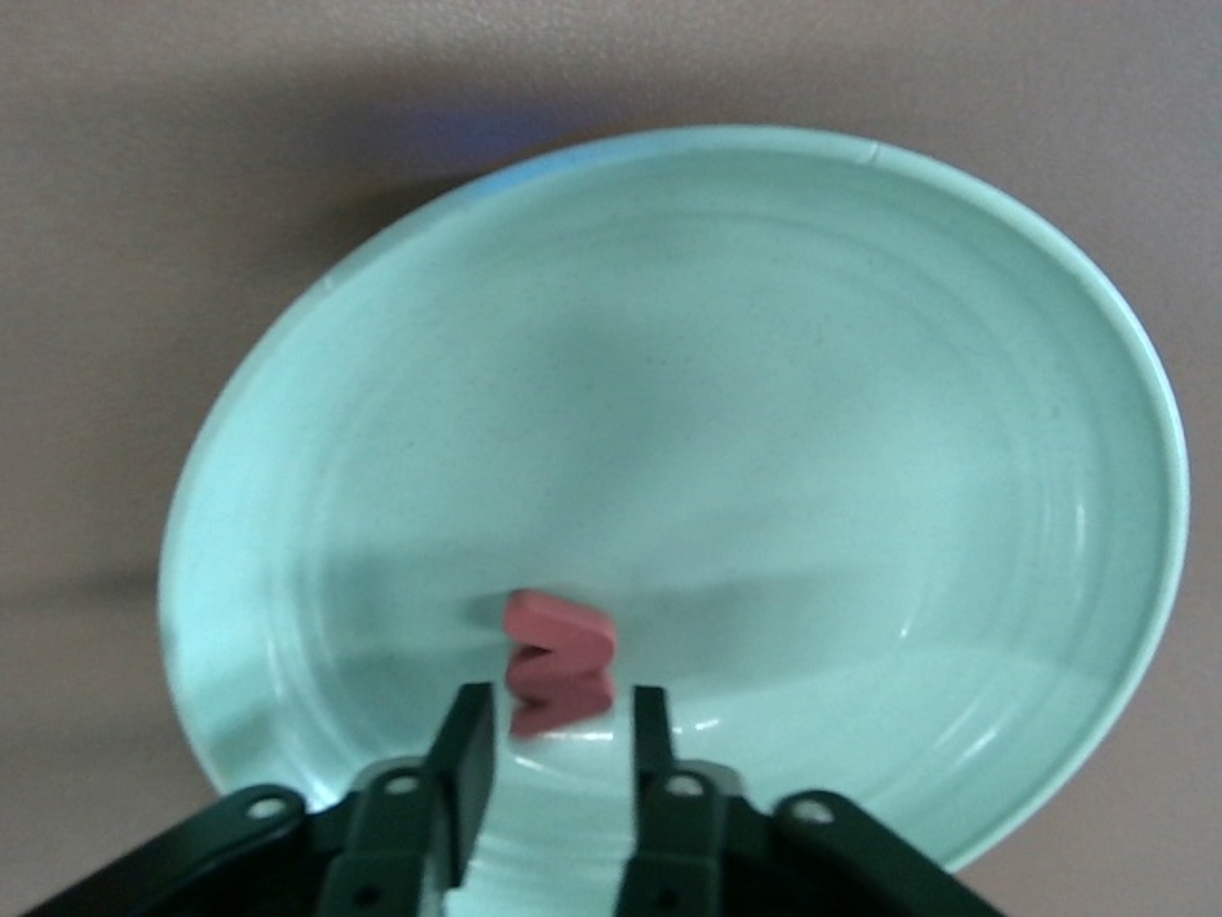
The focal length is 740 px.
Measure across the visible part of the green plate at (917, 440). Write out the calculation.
Actual size ≈ 18.6 cm
Opposite edges: (158, 587), (1184, 450)
Size in pixels = sqrt((1184 - 158)^2 + (587 - 450)^2) = 1035 px
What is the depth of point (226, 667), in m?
0.142
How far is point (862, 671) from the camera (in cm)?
17.8
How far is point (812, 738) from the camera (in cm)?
18.6
